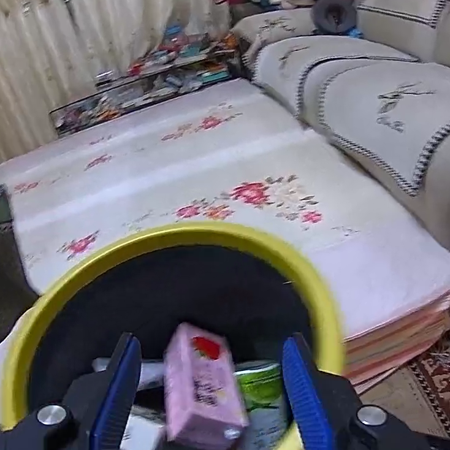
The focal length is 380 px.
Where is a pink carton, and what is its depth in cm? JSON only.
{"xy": [203, 389], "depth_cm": 28.4}
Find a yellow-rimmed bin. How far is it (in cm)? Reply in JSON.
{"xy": [321, 291], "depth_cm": 22.0}
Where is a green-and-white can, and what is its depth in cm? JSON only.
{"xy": [260, 383], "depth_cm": 31.9}
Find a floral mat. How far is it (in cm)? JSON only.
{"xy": [214, 193], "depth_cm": 123.4}
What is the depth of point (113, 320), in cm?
32.0
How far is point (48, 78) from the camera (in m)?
2.358
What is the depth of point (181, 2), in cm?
223.3
